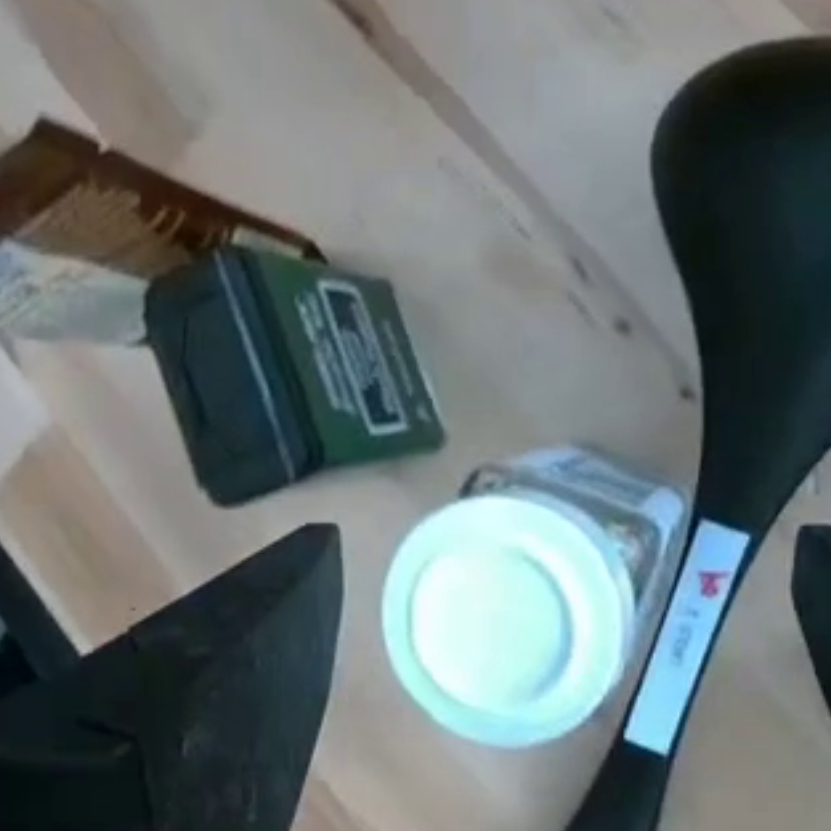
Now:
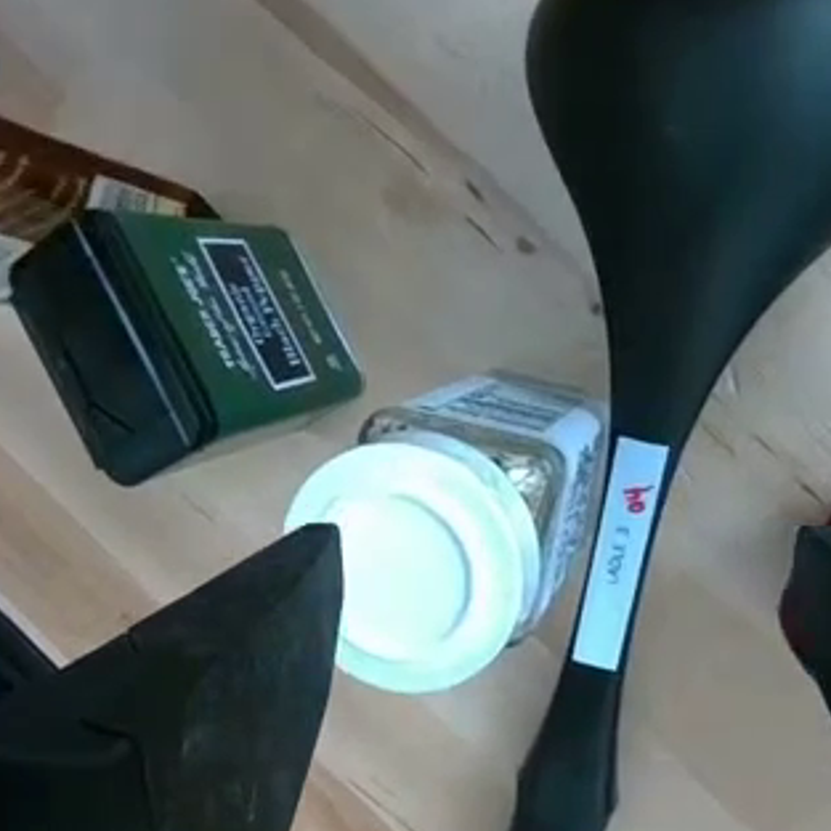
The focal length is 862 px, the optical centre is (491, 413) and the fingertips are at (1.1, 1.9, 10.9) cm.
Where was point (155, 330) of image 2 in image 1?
[276, 363]
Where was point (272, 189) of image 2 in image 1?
[384, 245]
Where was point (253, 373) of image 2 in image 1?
[354, 415]
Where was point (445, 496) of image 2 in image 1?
[557, 555]
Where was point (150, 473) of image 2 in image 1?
[246, 498]
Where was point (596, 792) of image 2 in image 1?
out of view
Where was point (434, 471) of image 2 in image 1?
[548, 529]
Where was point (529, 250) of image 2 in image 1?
[625, 330]
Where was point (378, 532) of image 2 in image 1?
[484, 581]
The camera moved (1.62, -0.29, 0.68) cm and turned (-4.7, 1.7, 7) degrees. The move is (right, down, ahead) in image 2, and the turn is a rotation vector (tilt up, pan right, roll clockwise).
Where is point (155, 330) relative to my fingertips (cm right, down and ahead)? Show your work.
Match in image 1: (276, 363)
Lens distortion: small
With the camera's turn undone = (276, 363) rotated by (4.7, -1.7, -7) degrees = (238, 320)
Parallax in x = 238 - 155 = 83 px
Pixels from centre = 238 - 491 = -253 px
Depth = (focal length * move right - pixels from centre * move ahead) / parallax = (862 * 1.62 - (-253) * 0.68) / 83 = (1396.44 - (-172.04)) / 83 = 1568.48 / 83 = 18.9 cm
Right of the camera = (x - centre x) * depth / focal length = (155 - 491) * 18.9 / 862 = -7.4 cm
Down from the camera = (y - centre y) * depth / focal length = (330 - 413) * 18.9 / 862 = -1.8 cm
From the fingertips = (right, down, depth) - fingertips = (-7.4, -1.8, 18.9) - (1.1, 1.9, 10.9) = (-8.5, -3.7, 8.0) cm
Would the fingertips close on that exact spot? no
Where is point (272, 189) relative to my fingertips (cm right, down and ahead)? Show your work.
Match in image 1: (384, 245)
Lens distortion: small
With the camera's turn undone = (384, 245) rotated by (4.7, -1.7, -7) degrees = (331, 186)
Parallax in x = 331 - 272 = 59 px
Pixels from centre = 331 - 491 = -160 px
Depth = (focal length * move right - pixels from centre * move ahead) / parallax = (862 * 1.62 - (-160) * 0.68) / 59 = (1396.44 - (-108.8)) / 59 = 1505.24 / 59 = 25.5 cm
Right of the camera = (x - centre x) * depth / focal length = (272 - 491) * 25.5 / 862 = -6.5 cm
Down from the camera = (y - centre y) * depth / focal length = (189 - 413) * 25.5 / 862 = -6.6 cm
From the fingertips = (right, down, depth) - fingertips = (-6.5, -6.6, 25.5) - (1.1, 1.9, 10.9) = (-7.6, -8.5, 14.6) cm
Would the fingertips close on that exact spot? no
